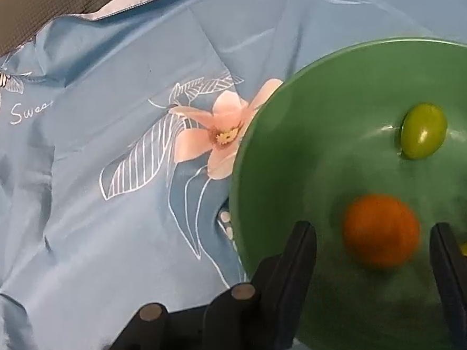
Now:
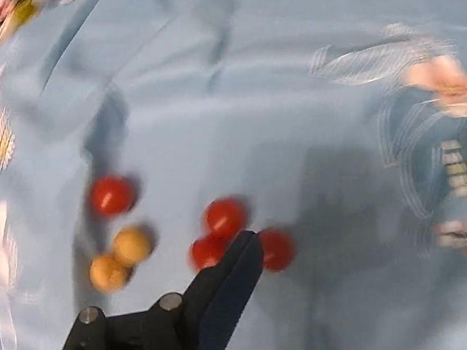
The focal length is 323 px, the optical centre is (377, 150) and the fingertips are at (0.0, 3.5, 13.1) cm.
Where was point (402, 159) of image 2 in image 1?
[202, 247]
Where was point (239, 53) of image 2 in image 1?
[56, 211]
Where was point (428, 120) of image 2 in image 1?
[202, 195]
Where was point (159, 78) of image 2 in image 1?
[21, 267]
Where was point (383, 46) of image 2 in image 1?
[151, 128]
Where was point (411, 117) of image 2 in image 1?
[188, 200]
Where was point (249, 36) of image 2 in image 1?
[65, 183]
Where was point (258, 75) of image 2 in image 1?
[72, 225]
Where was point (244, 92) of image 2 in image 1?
[73, 246]
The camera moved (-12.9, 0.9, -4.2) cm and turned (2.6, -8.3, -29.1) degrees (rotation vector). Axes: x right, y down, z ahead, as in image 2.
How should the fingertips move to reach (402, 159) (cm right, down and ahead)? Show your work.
Match in image 1: (202, 247)
Lens distortion: too large to triangulate
Depth by eye ≈ 24.8 cm
Right of the camera = (x - centre x) · depth / focal length = (402 - 377) · 24.8 / 323 = 1.9 cm
Down from the camera = (y - centre y) · depth / focal length = (159 - 150) · 24.8 / 323 = 0.7 cm
From the fingertips = (right, down, depth) - fingertips = (1.9, 0.7, 24.8) - (0.0, 3.5, 13.1) = (1.9, -2.8, 11.7) cm
Between the fingers? no
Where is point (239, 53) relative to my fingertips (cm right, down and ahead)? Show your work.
Match in image 1: (56, 211)
Lens distortion: too large to triangulate
Depth by eye ≈ 24.8 cm
Right of the camera ≈ -11.7 cm
Down from the camera ≈ -8.2 cm
From the fingertips = (right, down, depth) - fingertips = (-11.7, -8.2, 24.8) - (0.0, 3.5, 13.1) = (-11.7, -11.7, 11.7) cm
Between the fingers? no
